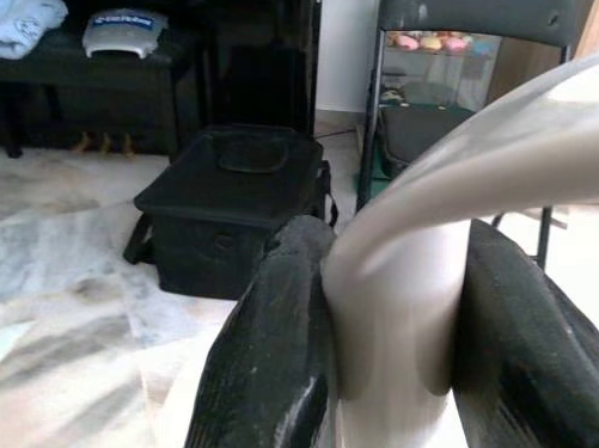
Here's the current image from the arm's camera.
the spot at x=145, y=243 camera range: 45.0 inches
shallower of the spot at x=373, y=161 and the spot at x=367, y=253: the spot at x=367, y=253
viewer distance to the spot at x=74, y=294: 42.0 inches
